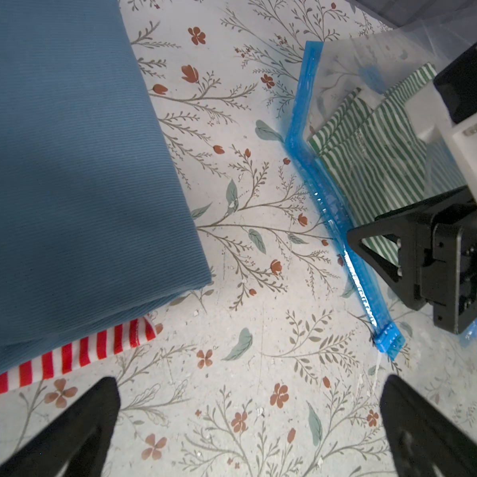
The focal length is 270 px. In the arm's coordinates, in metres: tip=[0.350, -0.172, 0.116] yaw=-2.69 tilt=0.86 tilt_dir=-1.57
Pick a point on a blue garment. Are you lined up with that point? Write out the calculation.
Blue garment: pixel (32, 239)
Where the gripper would land if lowered straight down: (181, 357)
Offset right in the image ≈ -0.083 m
Offset up in the image ≈ 0.056 m
Image right, in the arm's axes = (cos(yaw), sin(yaw)) = (cos(-2.69), sin(-2.69)) = (-0.900, -0.436)
Image up, in the arm's axes = (-sin(yaw), cos(yaw)) = (0.436, -0.900)
Move = offset right * image right + offset up * image up = -0.083 * (-0.900, -0.436) + 0.056 * (0.436, -0.900) = (0.099, -0.014) m
Goal = tip + move = (0.350, -0.172) + (0.099, -0.014) = (0.449, -0.186) m
Distance to move = sqrt(0.099^2 + (-0.014)^2) = 0.100 m
Lined up (within 0.02 m)? 0.100 >= 0.02, so no
